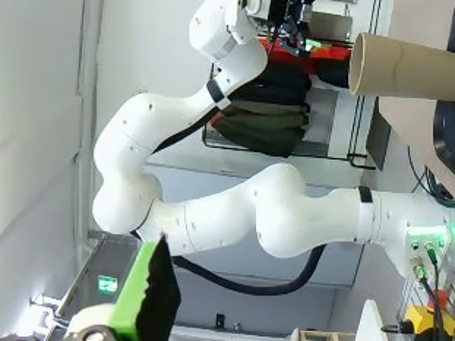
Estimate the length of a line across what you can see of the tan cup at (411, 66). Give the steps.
True size ≈ 7.0 cm
Endpoints: (409, 96), (413, 44)
Size in pixels = √((413 - 409)² + (96 - 44)²) = 52 px
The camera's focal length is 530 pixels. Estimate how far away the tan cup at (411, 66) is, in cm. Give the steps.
Distance = focal length × true size / size in pixels = 530 × 7.0 / 52 = 71.3 cm
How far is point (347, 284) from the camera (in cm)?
453.9
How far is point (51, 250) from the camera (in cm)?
406.2
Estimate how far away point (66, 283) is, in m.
4.379
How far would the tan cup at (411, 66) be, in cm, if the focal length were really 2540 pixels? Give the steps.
Distance = focal length × true size / size in pixels = 2540 × 7.0 / 52 = 341.9 cm
